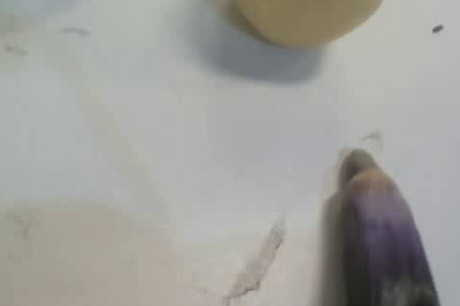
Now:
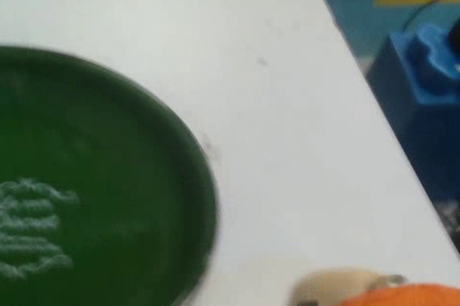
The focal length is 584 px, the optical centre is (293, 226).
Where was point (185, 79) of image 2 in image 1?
out of view
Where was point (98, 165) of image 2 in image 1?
out of view
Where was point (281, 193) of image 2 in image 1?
out of view
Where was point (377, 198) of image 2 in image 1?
out of view
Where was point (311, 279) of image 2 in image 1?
out of view
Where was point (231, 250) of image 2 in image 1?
out of view
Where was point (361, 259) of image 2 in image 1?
out of view
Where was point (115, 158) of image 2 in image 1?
out of view
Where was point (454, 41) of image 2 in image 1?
out of view
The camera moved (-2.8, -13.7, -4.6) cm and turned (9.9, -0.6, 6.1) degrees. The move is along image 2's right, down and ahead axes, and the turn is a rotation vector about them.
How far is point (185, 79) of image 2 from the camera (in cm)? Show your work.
Match in image 1: out of view, so can't triangulate
Depth by eye ≈ 43.4 cm
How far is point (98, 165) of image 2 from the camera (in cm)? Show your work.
Match in image 1: out of view, so can't triangulate
Depth by eye ≈ 36.8 cm
